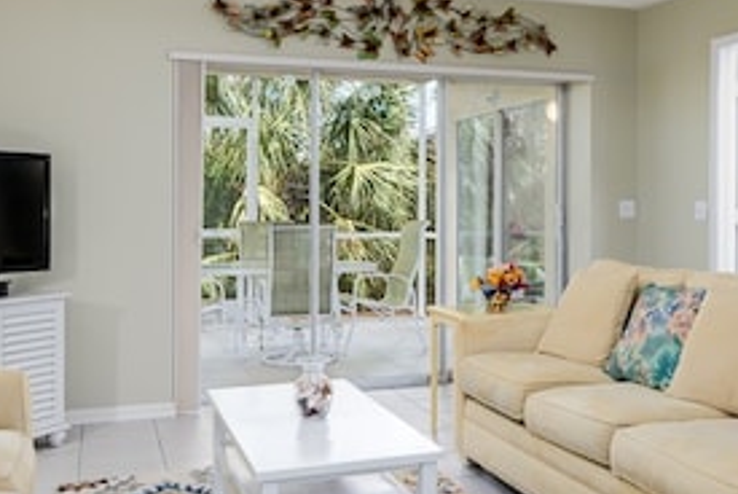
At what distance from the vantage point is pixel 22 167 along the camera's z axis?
458 cm

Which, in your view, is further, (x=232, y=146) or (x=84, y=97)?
(x=232, y=146)

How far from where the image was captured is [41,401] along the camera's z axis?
4398mm

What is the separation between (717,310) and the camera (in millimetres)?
3034

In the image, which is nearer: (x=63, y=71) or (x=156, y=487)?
(x=156, y=487)

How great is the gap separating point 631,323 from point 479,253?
118 inches

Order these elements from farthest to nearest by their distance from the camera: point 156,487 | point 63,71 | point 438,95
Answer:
point 438,95 > point 63,71 > point 156,487

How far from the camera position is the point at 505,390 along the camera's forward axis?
3481mm

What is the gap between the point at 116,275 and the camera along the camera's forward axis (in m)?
4.98

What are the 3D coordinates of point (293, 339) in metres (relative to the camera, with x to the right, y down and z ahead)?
(-0.57, 0.72, 6.77)

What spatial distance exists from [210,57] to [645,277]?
9.19 feet

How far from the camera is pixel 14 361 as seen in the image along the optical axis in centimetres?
430

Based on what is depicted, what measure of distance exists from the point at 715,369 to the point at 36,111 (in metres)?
3.72

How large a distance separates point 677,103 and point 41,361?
410cm

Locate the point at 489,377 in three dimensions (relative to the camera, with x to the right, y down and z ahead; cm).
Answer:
(51, 55, 364)

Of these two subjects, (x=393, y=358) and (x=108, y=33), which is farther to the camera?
(x=393, y=358)

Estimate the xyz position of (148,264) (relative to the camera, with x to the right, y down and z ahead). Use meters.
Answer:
(-1.23, 0.11, 5.03)

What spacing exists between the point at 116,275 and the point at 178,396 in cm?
78

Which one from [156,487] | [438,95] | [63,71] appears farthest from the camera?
[438,95]

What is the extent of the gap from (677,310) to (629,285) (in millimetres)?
398

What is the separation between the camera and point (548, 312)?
4083 mm

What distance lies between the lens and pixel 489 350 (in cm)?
400

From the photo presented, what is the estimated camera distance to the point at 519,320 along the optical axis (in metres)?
4.03
